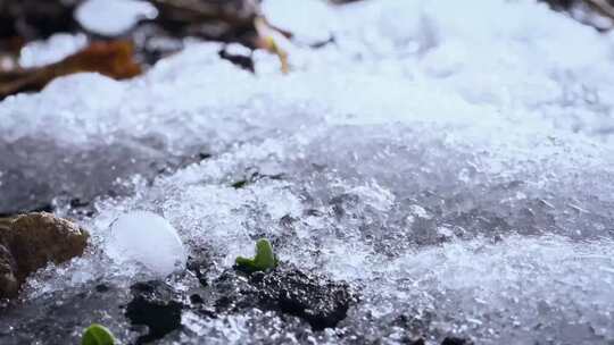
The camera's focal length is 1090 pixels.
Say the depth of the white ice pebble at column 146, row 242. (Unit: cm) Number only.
26.7
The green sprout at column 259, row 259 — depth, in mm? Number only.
265
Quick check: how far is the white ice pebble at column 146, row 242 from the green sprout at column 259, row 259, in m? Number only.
0.028
